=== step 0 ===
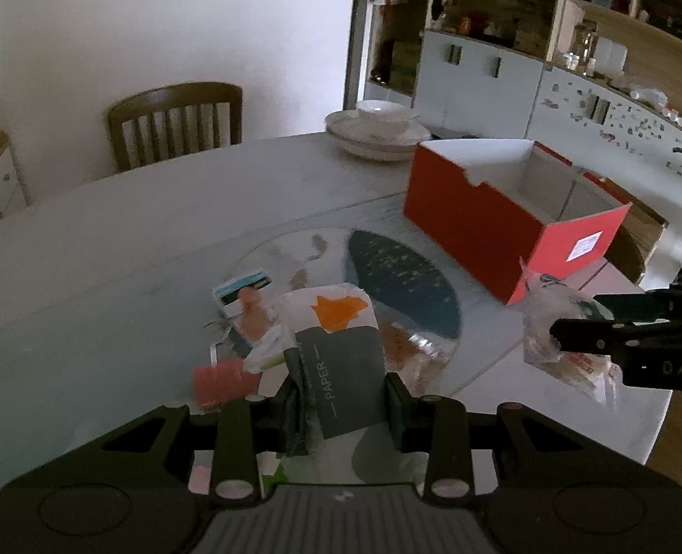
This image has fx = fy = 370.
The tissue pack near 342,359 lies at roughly six inches from the camera.
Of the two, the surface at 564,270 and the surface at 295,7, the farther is the surface at 295,7.
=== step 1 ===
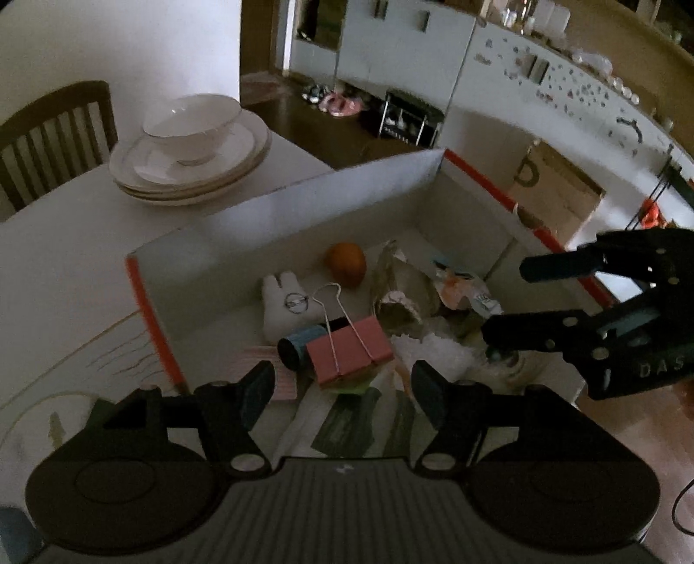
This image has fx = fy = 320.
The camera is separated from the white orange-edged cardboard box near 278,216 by nine inches.
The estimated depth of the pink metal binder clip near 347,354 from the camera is eight inches.
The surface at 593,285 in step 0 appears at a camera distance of seventeen inches.
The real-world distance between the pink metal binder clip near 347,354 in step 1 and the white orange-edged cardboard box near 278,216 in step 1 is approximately four inches.
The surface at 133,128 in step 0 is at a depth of thirty-nine inches.
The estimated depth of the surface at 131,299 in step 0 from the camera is fourteen inches.
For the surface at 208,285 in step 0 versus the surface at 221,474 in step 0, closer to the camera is the surface at 221,474 in step 0.
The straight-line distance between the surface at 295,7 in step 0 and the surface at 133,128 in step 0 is twenty-eight inches.
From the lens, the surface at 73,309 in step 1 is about nine inches away.
